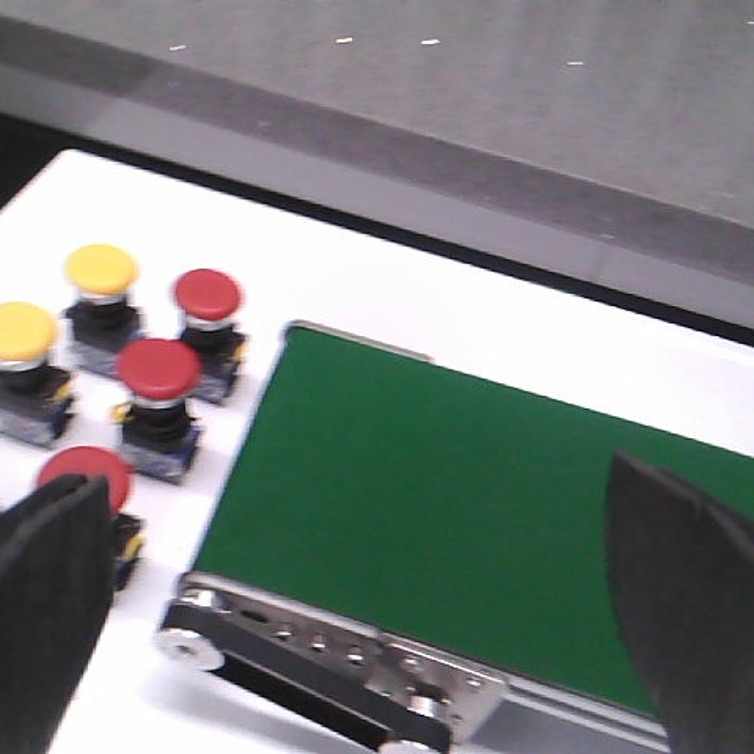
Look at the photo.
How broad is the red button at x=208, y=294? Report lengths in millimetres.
34 mm.
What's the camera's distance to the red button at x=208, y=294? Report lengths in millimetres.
401 mm.
